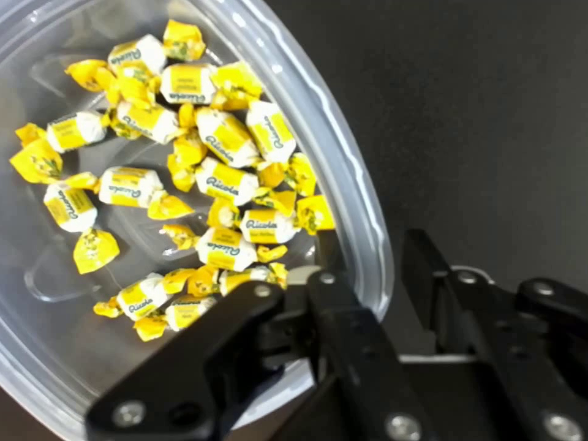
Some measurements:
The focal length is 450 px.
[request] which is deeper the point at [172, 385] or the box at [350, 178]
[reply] box at [350, 178]
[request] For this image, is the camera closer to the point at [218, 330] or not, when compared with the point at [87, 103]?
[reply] yes
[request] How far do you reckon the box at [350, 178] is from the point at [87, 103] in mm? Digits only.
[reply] 128
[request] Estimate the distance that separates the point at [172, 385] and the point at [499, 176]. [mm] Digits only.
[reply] 180
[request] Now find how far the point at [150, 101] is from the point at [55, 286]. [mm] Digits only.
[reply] 109
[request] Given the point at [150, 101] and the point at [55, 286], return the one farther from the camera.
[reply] point at [55, 286]
